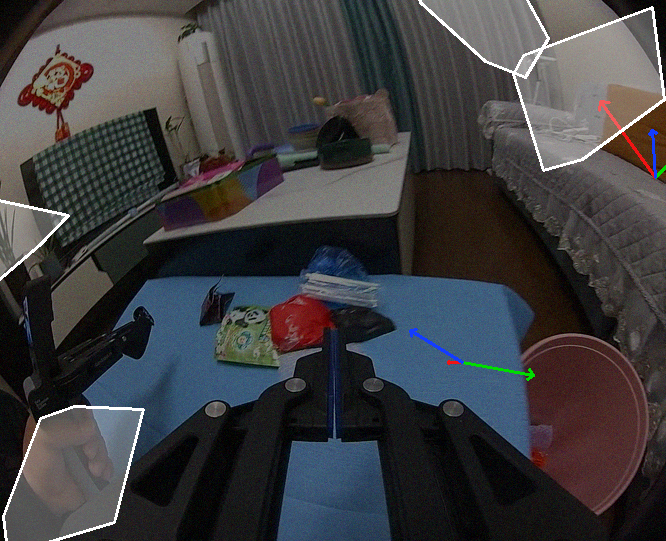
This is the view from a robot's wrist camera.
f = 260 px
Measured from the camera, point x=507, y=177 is 101.5 cm away.
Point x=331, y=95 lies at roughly 171.7 cm from the camera.
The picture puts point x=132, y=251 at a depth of 113.4 cm.
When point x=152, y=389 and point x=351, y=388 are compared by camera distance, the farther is point x=152, y=389.
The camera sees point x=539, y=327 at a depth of 52.4 cm.
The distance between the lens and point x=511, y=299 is 31.3 cm.
